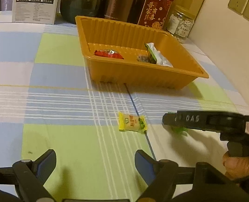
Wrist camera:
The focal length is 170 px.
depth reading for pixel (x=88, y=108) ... 25.8 centimetres
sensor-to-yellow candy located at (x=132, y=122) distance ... 25.3 centimetres
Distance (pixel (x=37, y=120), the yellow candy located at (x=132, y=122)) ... 13.5 centimetres
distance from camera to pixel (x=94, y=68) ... 27.7 centimetres
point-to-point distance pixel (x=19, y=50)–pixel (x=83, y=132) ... 23.6 centimetres
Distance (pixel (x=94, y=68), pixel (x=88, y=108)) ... 6.7 centimetres
